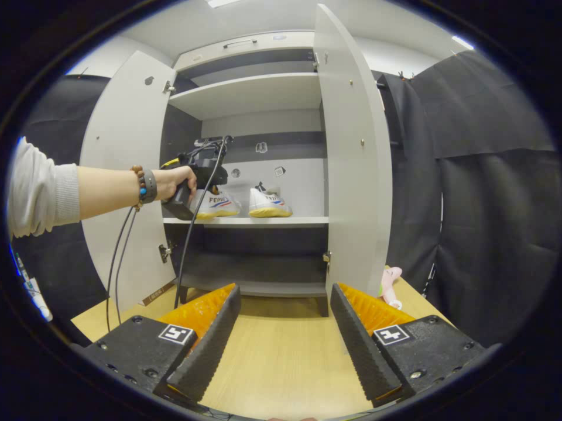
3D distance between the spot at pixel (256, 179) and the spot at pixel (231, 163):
13.0 centimetres
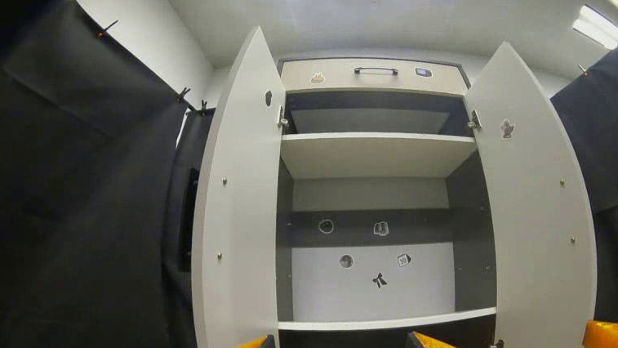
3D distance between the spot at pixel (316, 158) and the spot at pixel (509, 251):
49.6 centimetres
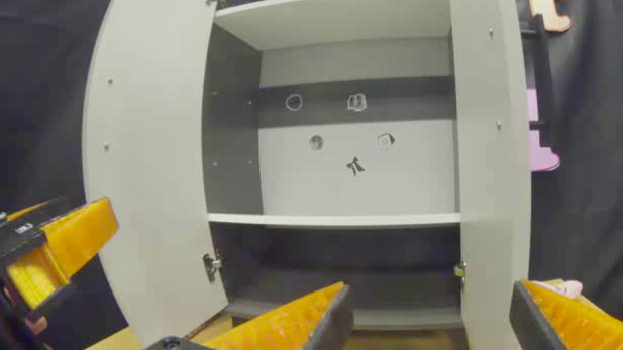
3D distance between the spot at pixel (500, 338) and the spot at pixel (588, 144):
93.2 centimetres
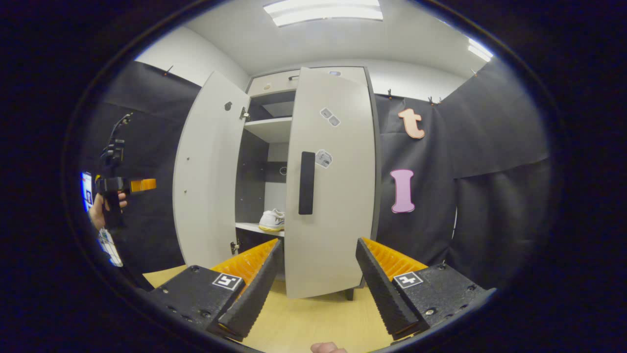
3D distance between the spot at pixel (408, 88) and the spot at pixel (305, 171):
148.8 centimetres
